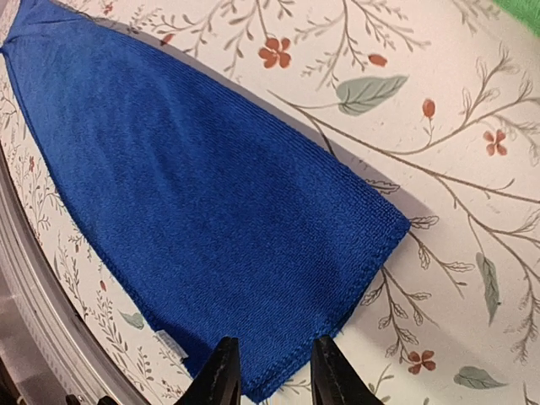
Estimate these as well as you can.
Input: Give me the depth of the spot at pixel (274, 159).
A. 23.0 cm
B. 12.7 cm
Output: B
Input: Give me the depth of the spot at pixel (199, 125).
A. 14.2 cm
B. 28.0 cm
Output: A
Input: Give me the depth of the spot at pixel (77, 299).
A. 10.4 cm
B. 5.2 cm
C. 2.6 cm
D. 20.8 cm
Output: D
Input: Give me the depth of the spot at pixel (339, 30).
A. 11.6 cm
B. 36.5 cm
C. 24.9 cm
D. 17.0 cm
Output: A
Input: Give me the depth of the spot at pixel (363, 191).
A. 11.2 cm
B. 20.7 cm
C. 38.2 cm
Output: A
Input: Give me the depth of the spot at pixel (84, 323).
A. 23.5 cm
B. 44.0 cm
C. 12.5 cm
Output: A
